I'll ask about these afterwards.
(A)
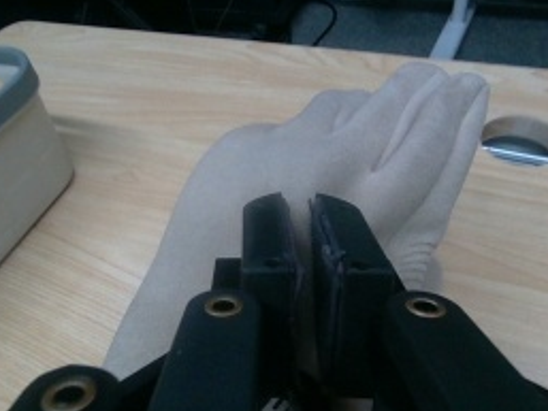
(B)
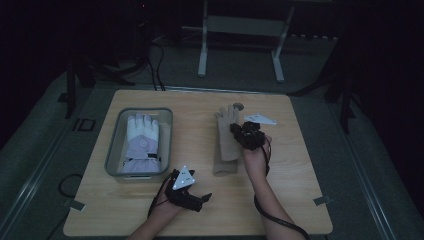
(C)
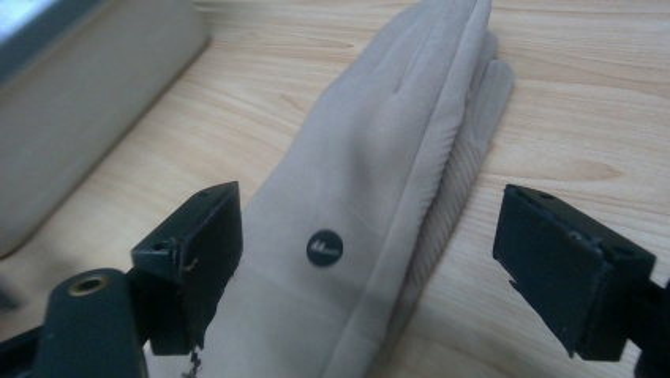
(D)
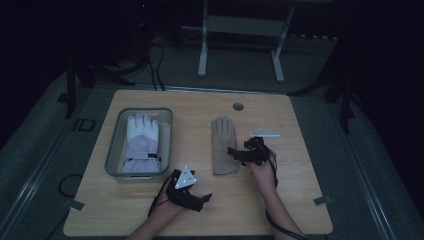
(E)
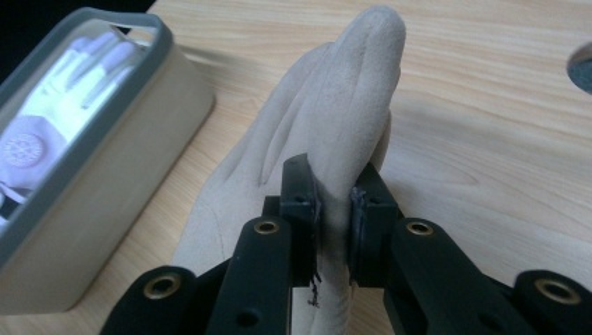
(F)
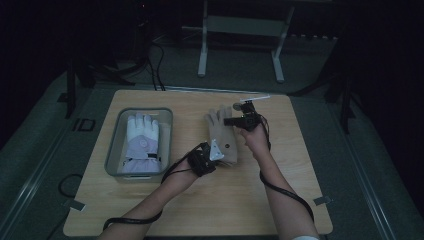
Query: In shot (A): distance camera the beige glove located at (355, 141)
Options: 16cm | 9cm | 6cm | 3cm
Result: 16cm
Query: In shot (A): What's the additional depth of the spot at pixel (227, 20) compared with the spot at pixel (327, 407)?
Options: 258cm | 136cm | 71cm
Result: 136cm
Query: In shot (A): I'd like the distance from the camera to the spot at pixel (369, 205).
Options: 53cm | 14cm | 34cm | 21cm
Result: 14cm
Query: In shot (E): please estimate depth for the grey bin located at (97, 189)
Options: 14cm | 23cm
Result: 23cm
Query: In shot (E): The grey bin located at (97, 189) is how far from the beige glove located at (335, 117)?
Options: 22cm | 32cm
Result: 22cm
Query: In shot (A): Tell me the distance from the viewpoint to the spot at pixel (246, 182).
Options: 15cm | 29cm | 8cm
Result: 15cm
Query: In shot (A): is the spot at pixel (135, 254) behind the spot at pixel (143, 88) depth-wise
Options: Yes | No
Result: No
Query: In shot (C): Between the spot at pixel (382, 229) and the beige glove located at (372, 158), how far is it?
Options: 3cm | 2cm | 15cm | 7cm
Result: 3cm
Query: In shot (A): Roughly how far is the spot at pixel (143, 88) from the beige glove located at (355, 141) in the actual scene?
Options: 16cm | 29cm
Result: 29cm
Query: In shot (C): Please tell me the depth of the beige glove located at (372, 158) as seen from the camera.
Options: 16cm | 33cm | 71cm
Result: 16cm
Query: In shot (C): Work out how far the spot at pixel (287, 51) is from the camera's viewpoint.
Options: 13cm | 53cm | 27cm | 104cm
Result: 27cm
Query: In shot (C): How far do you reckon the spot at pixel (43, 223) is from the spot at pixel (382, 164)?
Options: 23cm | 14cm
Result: 23cm
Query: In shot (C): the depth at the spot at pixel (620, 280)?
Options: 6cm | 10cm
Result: 6cm
